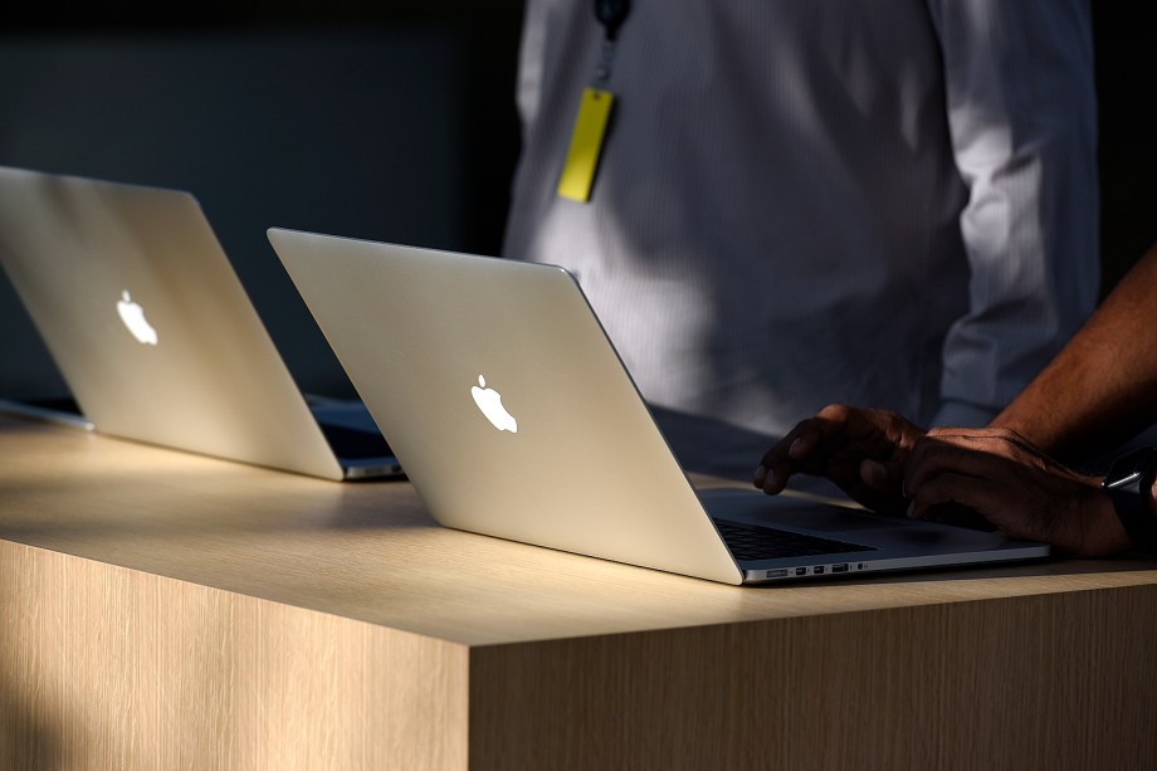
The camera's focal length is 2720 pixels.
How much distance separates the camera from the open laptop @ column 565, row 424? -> approximately 1.74 metres
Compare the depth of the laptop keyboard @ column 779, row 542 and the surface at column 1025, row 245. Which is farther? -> the surface at column 1025, row 245
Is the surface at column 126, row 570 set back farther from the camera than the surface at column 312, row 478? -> no
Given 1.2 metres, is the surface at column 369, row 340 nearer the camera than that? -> no
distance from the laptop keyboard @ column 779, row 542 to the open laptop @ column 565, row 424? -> approximately 0.19 metres
